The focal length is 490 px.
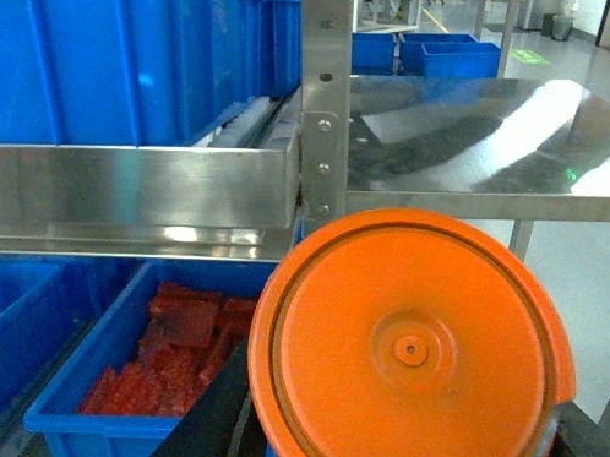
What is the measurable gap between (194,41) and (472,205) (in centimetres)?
39.8

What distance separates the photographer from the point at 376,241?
7.1 centimetres

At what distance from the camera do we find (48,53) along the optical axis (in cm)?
37.6

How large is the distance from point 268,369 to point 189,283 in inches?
41.30

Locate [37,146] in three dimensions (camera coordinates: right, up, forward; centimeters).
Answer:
(-21.0, 6.4, 39.1)

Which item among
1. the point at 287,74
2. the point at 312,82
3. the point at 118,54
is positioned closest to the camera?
the point at 118,54

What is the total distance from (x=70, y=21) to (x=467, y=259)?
0.388 meters

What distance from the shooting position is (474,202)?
636 mm

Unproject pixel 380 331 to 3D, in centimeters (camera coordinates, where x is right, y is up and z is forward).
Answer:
(1.1, -1.5, 6.9)

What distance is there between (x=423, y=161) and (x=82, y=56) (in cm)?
49.1

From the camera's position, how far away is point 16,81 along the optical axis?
387 millimetres

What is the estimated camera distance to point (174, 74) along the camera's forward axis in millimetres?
400

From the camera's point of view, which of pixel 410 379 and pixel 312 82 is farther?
pixel 312 82

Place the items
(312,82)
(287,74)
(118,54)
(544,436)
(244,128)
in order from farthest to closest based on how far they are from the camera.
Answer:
(287,74) → (244,128) → (312,82) → (118,54) → (544,436)

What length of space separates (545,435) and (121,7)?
384mm

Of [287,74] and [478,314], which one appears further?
[287,74]

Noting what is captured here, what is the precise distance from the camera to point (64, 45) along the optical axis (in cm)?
37.4

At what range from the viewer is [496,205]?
637 millimetres

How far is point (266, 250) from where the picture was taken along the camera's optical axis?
440mm

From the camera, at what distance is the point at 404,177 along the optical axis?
0.672 metres

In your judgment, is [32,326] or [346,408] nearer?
[346,408]

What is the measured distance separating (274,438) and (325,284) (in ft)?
0.071

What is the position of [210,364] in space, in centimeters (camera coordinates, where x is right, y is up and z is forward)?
(-16.6, -23.9, 86.7)
